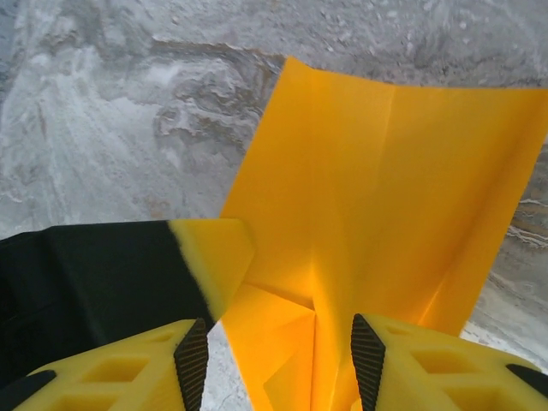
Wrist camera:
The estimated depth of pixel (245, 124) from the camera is 0.20m.
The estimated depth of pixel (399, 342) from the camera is 0.07m.
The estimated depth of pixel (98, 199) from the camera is 0.28m.
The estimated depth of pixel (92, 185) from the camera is 0.28m.
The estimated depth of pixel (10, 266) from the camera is 0.09m.
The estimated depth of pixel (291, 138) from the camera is 0.16m.
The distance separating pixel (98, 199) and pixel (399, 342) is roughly 0.27m.
